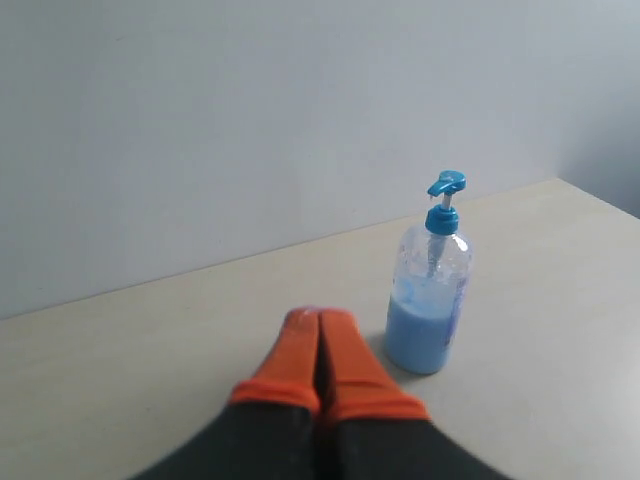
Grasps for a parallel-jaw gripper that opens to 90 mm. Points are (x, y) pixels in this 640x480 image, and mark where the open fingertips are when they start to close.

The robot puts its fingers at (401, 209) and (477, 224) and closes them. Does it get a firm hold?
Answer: No

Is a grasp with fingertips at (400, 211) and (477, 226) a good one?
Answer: No

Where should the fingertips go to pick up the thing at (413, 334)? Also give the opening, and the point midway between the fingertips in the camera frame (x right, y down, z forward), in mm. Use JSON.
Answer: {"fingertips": [[415, 217], [473, 195]], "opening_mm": 89, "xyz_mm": [135, -13, 522]}

